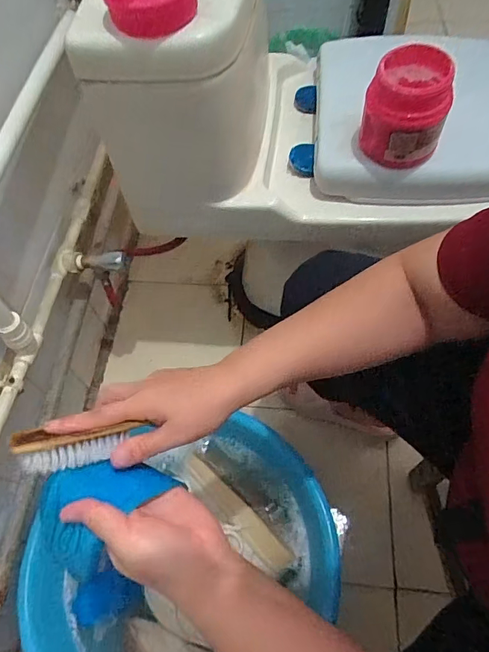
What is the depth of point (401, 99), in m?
0.509
